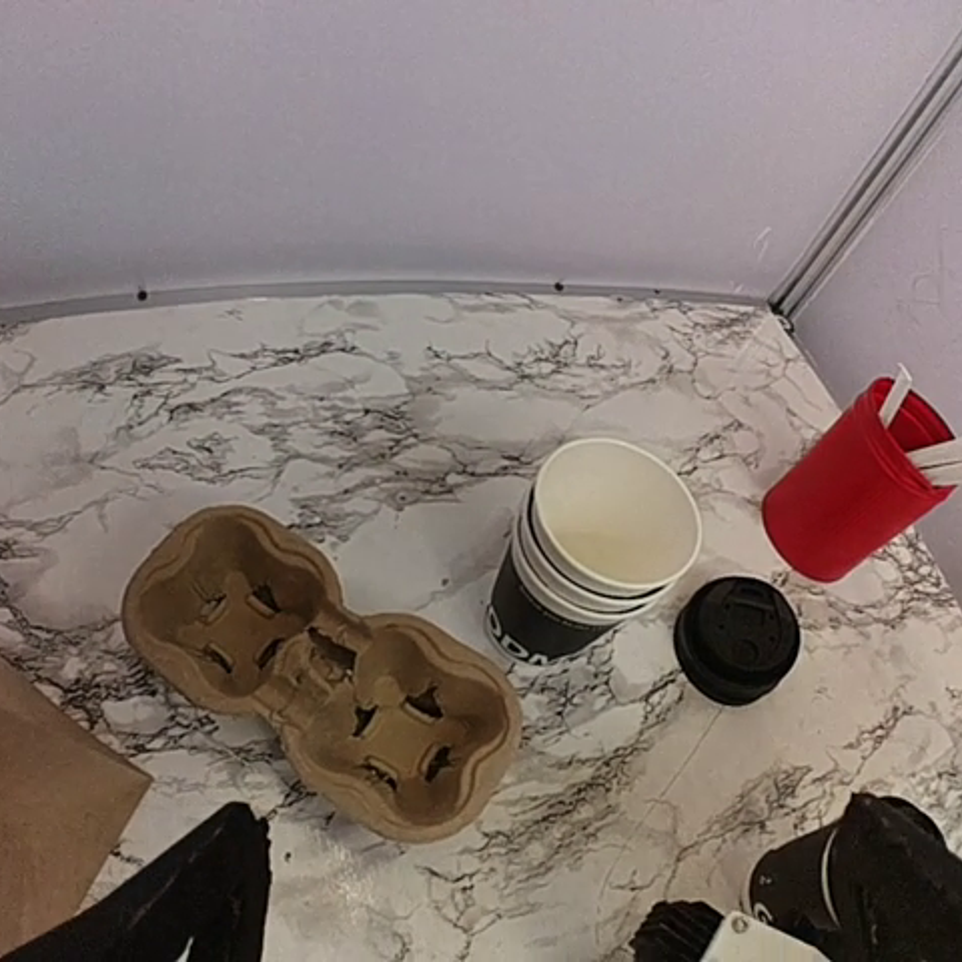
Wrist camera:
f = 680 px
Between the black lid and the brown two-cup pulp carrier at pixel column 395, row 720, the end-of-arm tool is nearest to the brown two-cup pulp carrier.
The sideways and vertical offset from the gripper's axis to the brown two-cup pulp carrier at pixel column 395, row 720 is 8.1 cm to the left and 16.8 cm down.
